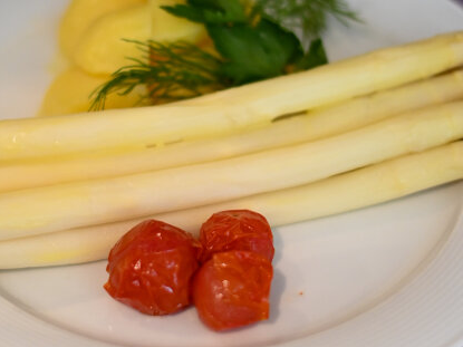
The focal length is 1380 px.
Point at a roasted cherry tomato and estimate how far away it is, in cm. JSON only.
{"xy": [153, 268], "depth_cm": 44.3}
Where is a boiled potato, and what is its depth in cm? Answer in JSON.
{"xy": [79, 94], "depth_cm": 51.6}
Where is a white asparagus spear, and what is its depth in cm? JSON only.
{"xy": [267, 205], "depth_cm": 47.6}
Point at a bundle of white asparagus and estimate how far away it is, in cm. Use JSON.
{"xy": [216, 155], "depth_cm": 48.8}
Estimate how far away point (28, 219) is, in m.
0.47
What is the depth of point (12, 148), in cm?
48.4
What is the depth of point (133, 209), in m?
0.47
